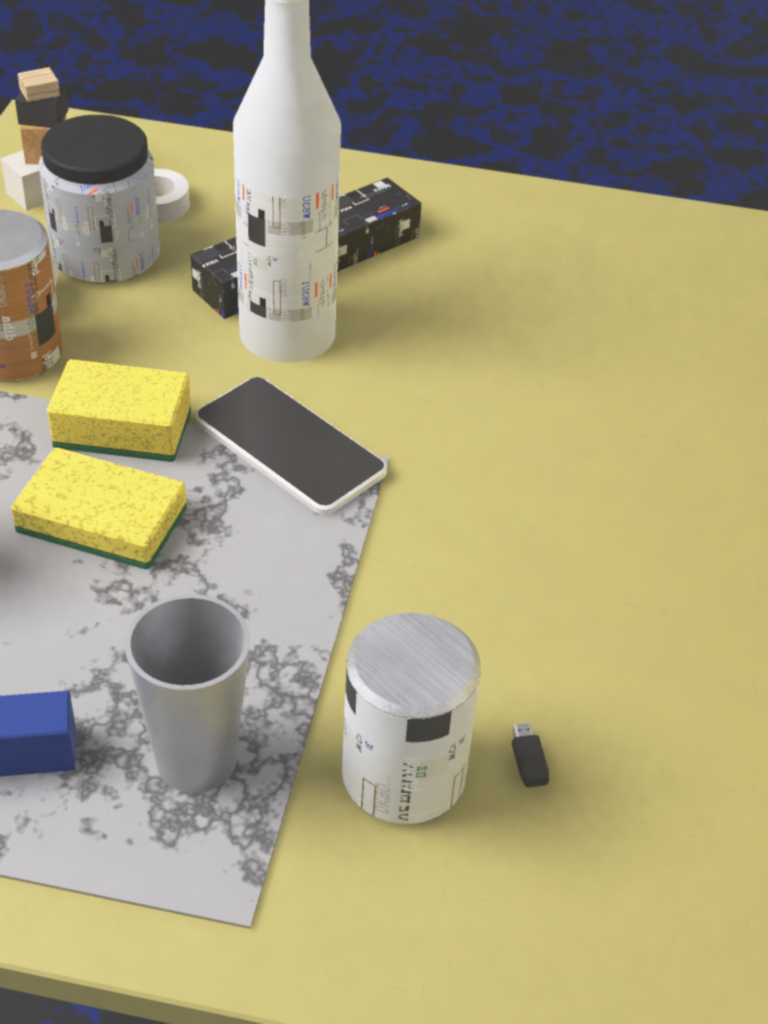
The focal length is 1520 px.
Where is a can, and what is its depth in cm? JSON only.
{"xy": [409, 716], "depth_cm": 80.8}
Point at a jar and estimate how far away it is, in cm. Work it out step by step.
Location: (99, 198)
Edge pixels: (90, 115), (109, 283)
Span in pixels = √((109 - 90)² + (283 - 115)²) = 169 px
Physical span ≈ 13.3 cm
Depth = focal length · physical span / span in pixels = 1520 · 13.3 / 169 = 119.6 cm
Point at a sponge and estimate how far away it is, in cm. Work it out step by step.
Location: (120, 410)
Edge pixels: (50, 402), (188, 418)
Span in pixels = √((188 - 50)² + (418 - 402)²) = 139 px
Physical span ≈ 9.9 cm
Depth = focal length · physical span / span in pixels = 1520 · 9.9 / 139 = 108.3 cm
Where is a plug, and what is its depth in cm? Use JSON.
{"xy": [529, 756], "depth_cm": 91.1}
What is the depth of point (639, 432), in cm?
113.8
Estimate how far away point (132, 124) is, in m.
1.206
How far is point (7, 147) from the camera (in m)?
1.374
